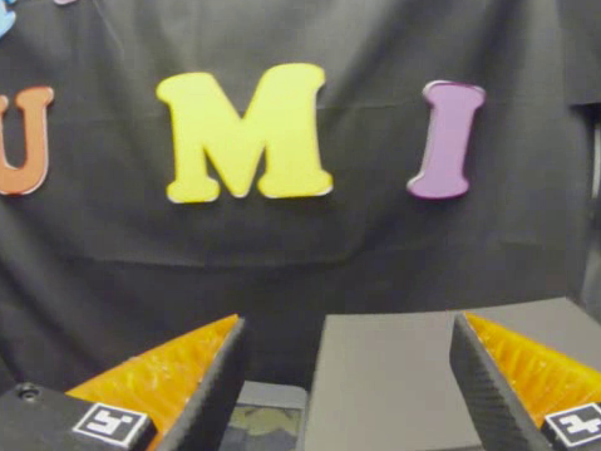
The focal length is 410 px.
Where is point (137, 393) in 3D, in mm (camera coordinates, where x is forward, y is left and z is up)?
(102, 49, -58)

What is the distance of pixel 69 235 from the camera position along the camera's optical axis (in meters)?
0.895

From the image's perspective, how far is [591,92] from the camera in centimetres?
62.4

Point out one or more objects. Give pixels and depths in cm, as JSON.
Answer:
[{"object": "small grey boxy machine", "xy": [395, 386], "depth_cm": 37.6}, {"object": "black cloth wall", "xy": [295, 260], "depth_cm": 89.0}]

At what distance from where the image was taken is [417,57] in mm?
763

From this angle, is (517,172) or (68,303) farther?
(68,303)

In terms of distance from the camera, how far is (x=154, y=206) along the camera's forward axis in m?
0.871

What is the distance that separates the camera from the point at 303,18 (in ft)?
2.487

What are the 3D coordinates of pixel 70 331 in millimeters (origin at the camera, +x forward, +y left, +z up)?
(985, 663, -372)

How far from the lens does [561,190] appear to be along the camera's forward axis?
0.760 meters

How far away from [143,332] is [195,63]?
0.764m

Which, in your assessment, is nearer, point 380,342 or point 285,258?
point 380,342

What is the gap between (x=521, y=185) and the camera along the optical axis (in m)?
0.806

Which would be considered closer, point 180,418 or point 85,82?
point 180,418

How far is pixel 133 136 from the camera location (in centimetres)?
83.4

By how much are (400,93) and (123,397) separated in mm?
824

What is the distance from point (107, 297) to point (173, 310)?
0.186 metres

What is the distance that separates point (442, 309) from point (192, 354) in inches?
35.32
